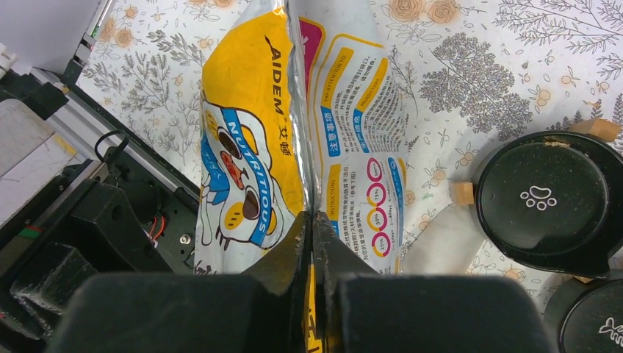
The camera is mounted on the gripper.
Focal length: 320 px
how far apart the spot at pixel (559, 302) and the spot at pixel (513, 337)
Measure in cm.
Estimated: 38.3 centimeters.
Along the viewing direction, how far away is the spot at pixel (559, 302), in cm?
The depth is 31.7 centimeters.
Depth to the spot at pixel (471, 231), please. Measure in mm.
Depth: 352 millimeters.
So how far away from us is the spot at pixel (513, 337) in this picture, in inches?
It's about 1.2 inches away.
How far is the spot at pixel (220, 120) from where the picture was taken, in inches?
I'd estimate 8.4 inches.
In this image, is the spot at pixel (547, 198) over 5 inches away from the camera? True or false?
True
